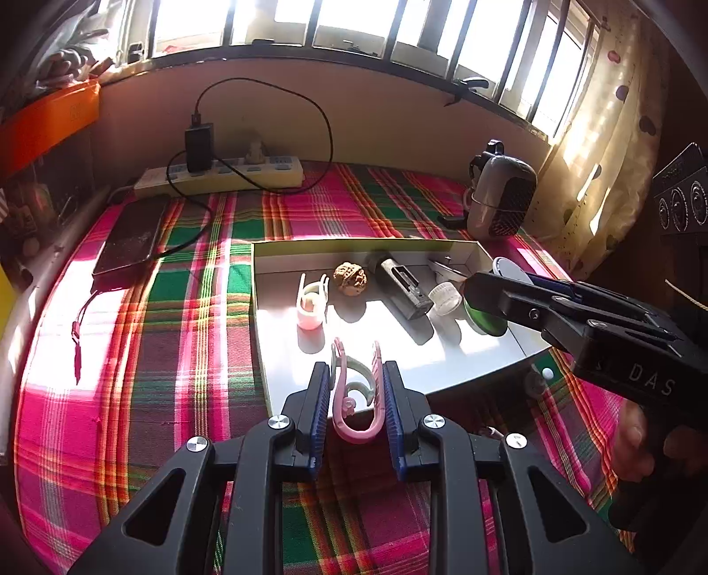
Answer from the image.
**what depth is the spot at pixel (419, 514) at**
The spot at pixel (419, 514) sits about 0.127 meters away.

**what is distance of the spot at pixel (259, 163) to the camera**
About 0.353 meters from the camera.

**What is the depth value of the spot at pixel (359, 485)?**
It's about 0.137 meters away.

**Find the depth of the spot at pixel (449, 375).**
0.203 meters, roughly.

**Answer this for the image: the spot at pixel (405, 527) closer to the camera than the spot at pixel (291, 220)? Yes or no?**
yes

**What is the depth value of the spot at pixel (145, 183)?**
About 0.278 meters.

